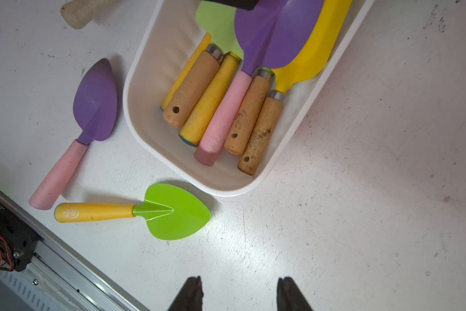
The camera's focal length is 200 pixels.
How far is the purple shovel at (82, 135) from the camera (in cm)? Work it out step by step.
Physical span ≈ 19.5 cm
Endpoints: (53, 203), (111, 70)
Span in pixels = √((111 − 53)² + (203 − 70)²) = 145 px
Distance from the camera = focal length × physical span ÷ span in pixels = 200 × 19.5 ÷ 145 = 26.9 cm
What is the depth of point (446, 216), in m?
0.21
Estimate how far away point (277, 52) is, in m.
0.20
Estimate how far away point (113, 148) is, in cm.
28.2
